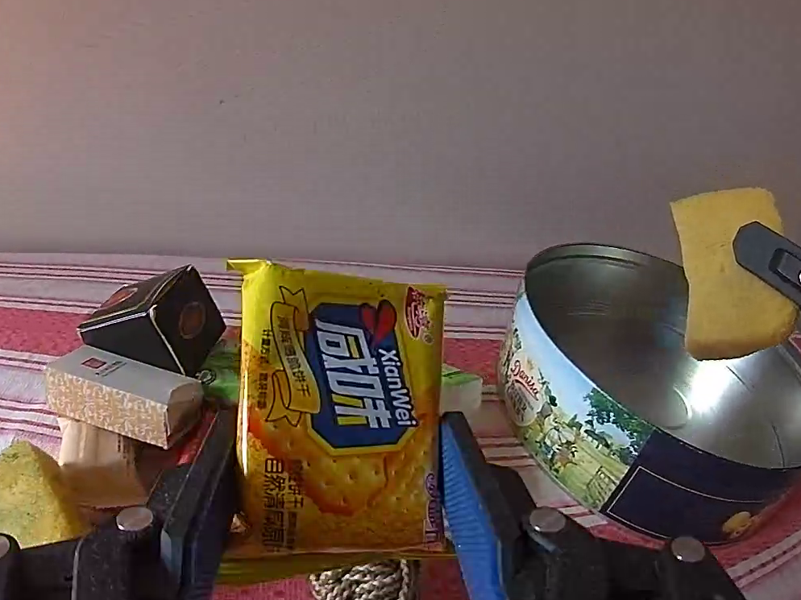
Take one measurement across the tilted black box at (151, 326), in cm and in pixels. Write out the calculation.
Physical size ≈ 5.2 cm
Endpoints: (140, 362), (170, 270)
Size in pixels = √((170 − 140)² + (362 − 270)²) = 97 px
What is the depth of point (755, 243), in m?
0.13
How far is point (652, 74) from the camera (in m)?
0.36
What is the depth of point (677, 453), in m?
0.18
